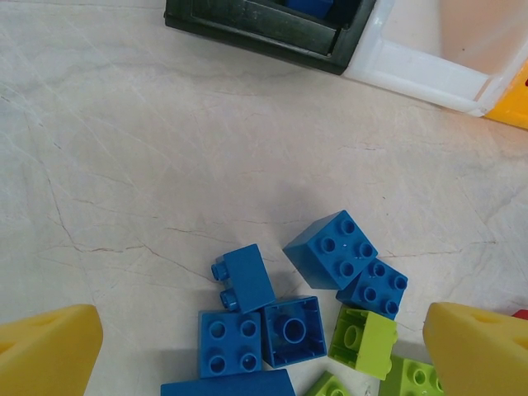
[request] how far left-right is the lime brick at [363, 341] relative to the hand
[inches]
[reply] right: 2 inches
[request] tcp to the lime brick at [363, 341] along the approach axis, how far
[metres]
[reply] 0.05 metres
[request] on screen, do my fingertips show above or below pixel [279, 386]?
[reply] above
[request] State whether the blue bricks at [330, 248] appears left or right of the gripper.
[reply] right
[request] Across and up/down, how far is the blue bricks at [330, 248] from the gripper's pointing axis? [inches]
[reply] right: 1 inch and down: 1 inch
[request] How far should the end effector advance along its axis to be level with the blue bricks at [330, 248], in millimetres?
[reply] 75 millimetres
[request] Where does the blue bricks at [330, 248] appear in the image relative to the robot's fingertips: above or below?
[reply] above
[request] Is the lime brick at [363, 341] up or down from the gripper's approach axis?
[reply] down
